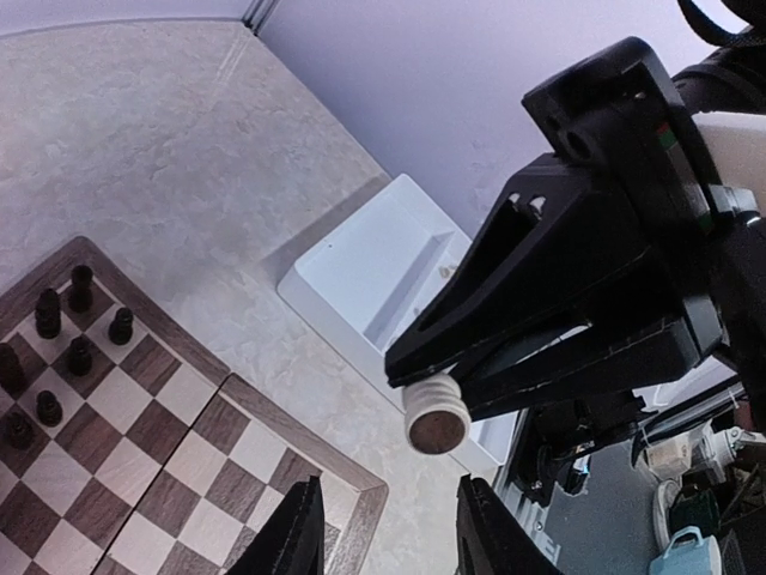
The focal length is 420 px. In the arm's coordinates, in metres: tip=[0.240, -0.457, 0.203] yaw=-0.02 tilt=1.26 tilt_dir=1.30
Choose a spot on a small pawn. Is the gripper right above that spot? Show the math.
Small pawn: pixel (49, 407)
Going straight down, the gripper lands at: (207, 538)
Gap right in the image ≈ -0.101 m
Gap up in the image ≈ 0.038 m
Image right, in the arm's axes = (cos(yaw), sin(yaw)) = (cos(-0.02), sin(-0.02)) = (1.000, -0.020)
Image up, in the arm's axes = (-sin(yaw), cos(yaw)) = (0.020, 1.000)
Move = gap right × image right + gap up × image up = -0.101 × (1.000, -0.020) + 0.038 × (0.020, 1.000) = (-0.100, 0.040) m
Target = tip + move = (0.240, -0.457) + (-0.100, 0.040) = (0.140, -0.417) m
Distance to move = √((-0.100)² + 0.040²) = 0.108 m
Lined up (within 0.02 m)? 0.108 ≥ 0.02, so no
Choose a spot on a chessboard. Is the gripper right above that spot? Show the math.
Chessboard: pixel (163, 464)
Going straight down, the gripper lands at: (207, 538)
Gap right in the image ≈ -0.032 m
Gap up in the image ≈ 0.036 m
Image right, in the arm's axes = (cos(yaw), sin(yaw)) = (cos(-0.02), sin(-0.02)) = (1.000, -0.020)
Image up, in the arm's axes = (-sin(yaw), cos(yaw)) = (0.020, 1.000)
Move = gap right × image right + gap up × image up = -0.032 × (1.000, -0.020) + 0.036 × (0.020, 1.000) = (-0.031, 0.037) m
Target = tip + move = (0.240, -0.457) + (-0.031, 0.037) = (0.209, -0.420) m
Distance to move = √((-0.031)² + 0.037²) = 0.048 m
Lined up (within 0.02 m)? 0.048 ≥ 0.02, so no
